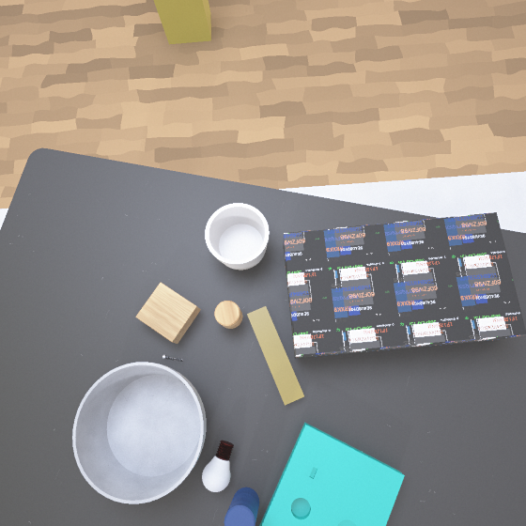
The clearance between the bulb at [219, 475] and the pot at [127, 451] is 0.4 inches.
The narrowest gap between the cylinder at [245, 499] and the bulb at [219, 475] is 0.4 inches.
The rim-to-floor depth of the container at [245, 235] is 1.5 inches.
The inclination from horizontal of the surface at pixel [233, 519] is 0°.
